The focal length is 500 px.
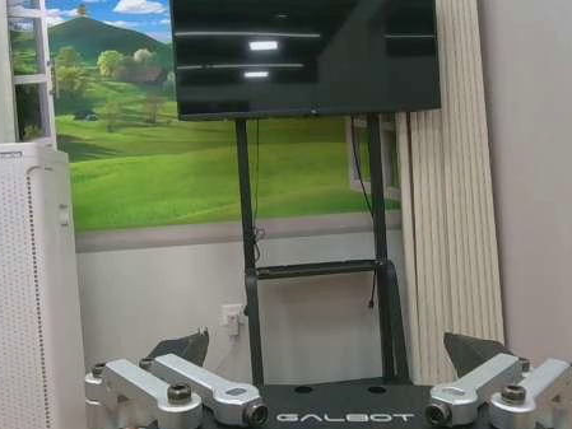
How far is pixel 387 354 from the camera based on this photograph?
196.0 cm

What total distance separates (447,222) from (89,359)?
1489 millimetres

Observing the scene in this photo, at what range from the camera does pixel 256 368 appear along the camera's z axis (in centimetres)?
178.5

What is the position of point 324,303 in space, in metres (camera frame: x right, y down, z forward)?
(0.160, 0.372, 2.060)

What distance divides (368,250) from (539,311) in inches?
26.86

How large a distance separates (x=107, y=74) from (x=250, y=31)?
2.089 feet

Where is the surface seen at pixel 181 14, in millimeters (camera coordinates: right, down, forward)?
(-361, -693, 1751)

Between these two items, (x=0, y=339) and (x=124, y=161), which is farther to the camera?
(x=124, y=161)

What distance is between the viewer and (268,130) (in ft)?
6.683

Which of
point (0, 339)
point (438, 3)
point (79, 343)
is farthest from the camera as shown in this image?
point (438, 3)

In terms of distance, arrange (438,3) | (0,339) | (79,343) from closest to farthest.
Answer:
(0,339) → (79,343) → (438,3)

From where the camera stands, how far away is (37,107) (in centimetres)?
200.3

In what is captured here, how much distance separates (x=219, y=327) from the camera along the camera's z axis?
2039 mm

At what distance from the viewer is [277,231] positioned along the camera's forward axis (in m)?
2.048

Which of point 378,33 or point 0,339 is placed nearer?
point 0,339

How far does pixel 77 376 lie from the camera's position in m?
1.624

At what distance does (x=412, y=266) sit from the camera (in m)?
1.929

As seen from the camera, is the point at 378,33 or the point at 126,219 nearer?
the point at 378,33

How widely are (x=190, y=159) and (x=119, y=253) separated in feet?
1.565

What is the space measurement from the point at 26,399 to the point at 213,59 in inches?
49.20

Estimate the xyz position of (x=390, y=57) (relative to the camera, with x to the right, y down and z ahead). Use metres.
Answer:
(0.382, -0.572, 1.817)

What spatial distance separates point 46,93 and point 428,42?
1.490m

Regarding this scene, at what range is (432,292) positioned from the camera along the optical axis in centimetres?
192.3
